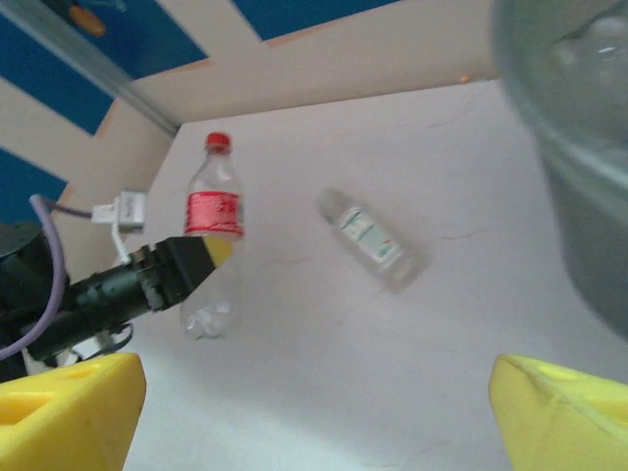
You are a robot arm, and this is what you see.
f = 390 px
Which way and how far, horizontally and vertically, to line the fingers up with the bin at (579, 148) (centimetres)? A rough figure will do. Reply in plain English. The alignment correction needed for the bin at (579, 148) in the end effector's frame is 9 cm right and 4 cm up.
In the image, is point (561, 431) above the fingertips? No.
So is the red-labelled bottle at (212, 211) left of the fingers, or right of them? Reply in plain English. Compared with the jaws, the red-labelled bottle at (212, 211) is off to the left.
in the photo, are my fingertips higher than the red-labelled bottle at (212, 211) No.
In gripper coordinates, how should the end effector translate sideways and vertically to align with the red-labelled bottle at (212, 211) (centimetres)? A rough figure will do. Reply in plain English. The sideways and vertical offset from the gripper's axis to the red-labelled bottle at (212, 211) is 11 cm left and 9 cm down.
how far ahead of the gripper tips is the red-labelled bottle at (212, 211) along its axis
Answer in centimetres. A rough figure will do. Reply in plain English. Along where the gripper points, the separation between its tips and the red-labelled bottle at (212, 211) is 31 cm.
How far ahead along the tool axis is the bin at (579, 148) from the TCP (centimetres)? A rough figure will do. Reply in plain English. The approach-axis offset between the TCP and the bin at (579, 148) is 7 cm.
